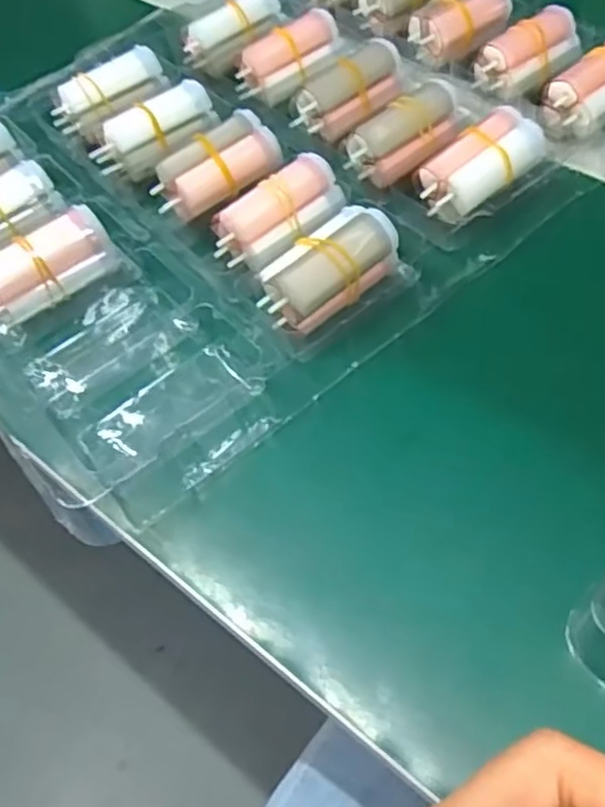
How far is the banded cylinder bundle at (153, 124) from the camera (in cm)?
39.9
